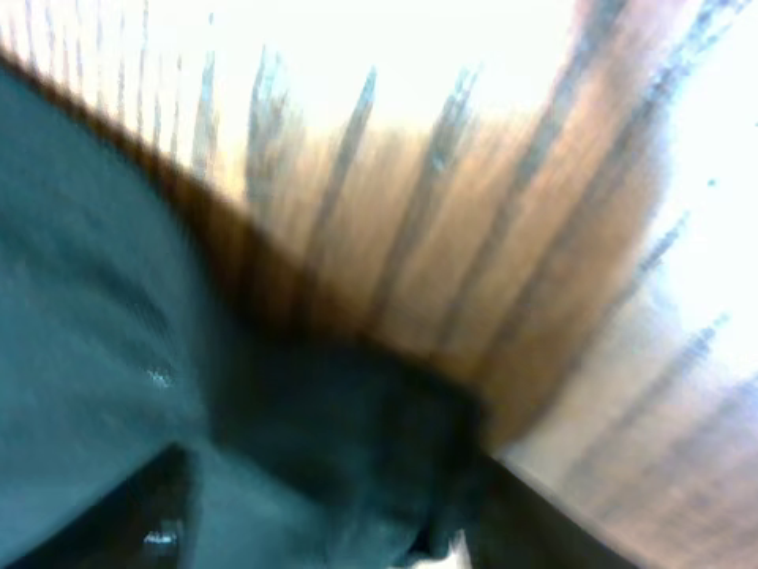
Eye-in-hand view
Required end-effector translation to the dark fabric located at <41, 354>?
(A) right 2.4 inches, up 0.4 inches, forward 0.9 inches (B) left 2.4 inches, up 0.4 inches, forward 0.9 inches
B
